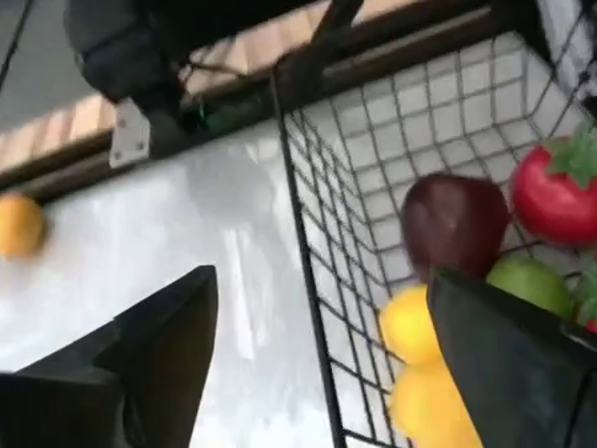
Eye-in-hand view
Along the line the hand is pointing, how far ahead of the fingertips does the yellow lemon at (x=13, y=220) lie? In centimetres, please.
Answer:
Looks like 31.8 cm.
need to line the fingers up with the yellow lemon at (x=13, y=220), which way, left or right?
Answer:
Left for the yellow lemon at (x=13, y=220).
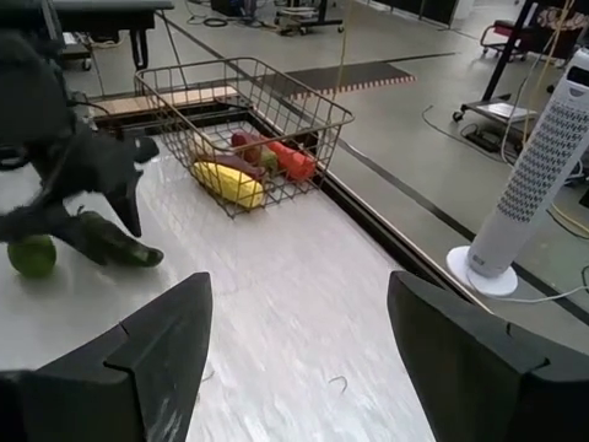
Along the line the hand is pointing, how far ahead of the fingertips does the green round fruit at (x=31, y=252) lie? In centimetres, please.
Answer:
Looks like 28.7 cm.
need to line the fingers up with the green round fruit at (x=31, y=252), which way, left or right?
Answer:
Left for the green round fruit at (x=31, y=252).
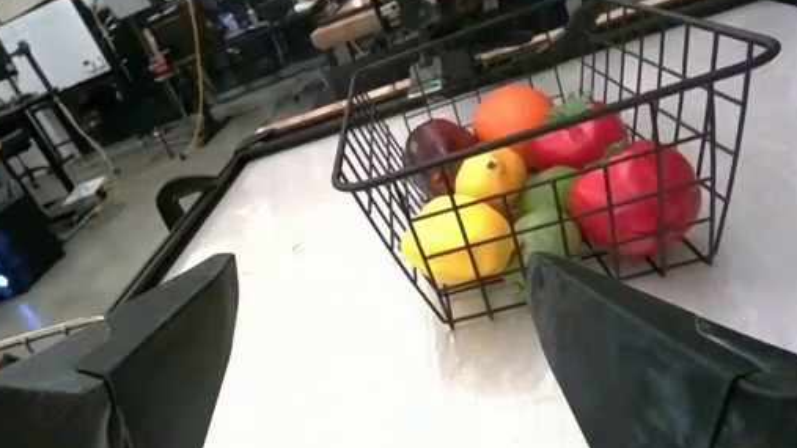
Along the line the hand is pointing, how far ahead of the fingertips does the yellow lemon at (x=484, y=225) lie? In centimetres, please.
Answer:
Looks like 17.2 cm.
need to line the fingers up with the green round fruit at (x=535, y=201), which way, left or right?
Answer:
Right for the green round fruit at (x=535, y=201).
